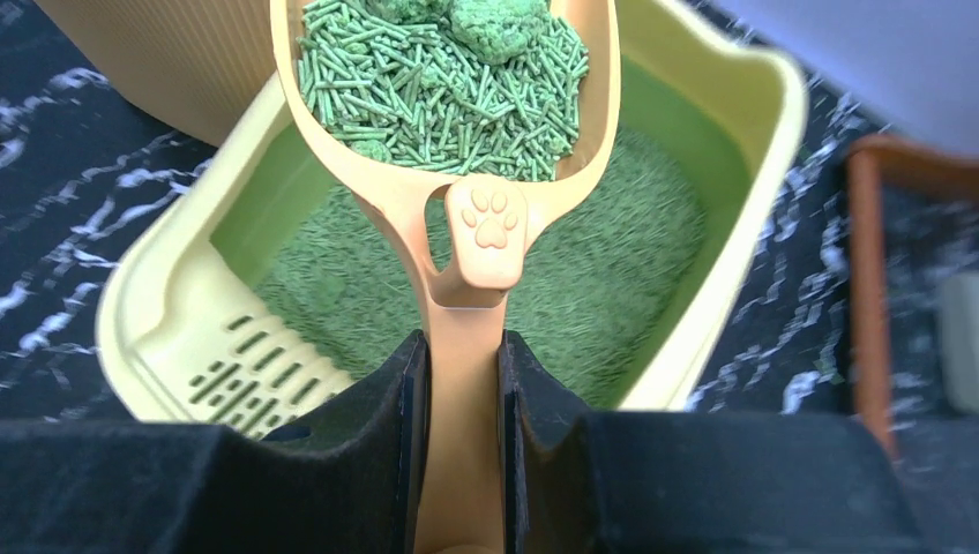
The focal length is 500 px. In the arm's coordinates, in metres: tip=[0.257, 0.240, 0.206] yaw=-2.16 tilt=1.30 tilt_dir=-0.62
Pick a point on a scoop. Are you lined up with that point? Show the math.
Scoop: pixel (501, 212)
Going straight down, the gripper lands at: (464, 341)
Offset right in the image ≈ 0.006 m
Offset up in the image ≈ 0.017 m
Image right, in the arm's axes = (cos(yaw), sin(yaw)) = (cos(-2.16), sin(-2.16)) = (-0.556, -0.831)
Image up, in the arm's axes = (-sin(yaw), cos(yaw)) = (0.831, -0.556)
Move = offset right × image right + offset up × image up = 0.006 × (-0.556, -0.831) + 0.017 × (0.831, -0.556) = (0.011, -0.014) m
New position = tip + move = (0.257, 0.240) + (0.011, -0.014) = (0.268, 0.226) m
Length of the move = √(0.011² + (-0.014)²) = 0.018 m
Lined up (within 0.02 m)? 0.018 < 0.02, so yes
